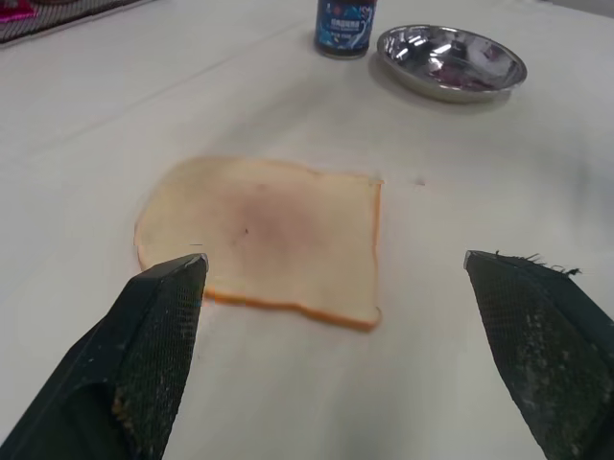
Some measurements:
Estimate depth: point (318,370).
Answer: About 0.176 meters.
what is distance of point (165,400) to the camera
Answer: About 0.072 meters.
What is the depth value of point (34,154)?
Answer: About 0.259 meters.
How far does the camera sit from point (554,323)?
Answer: About 0.067 meters.
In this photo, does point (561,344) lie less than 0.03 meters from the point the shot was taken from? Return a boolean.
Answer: False
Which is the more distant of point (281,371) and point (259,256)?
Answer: Point (259,256).
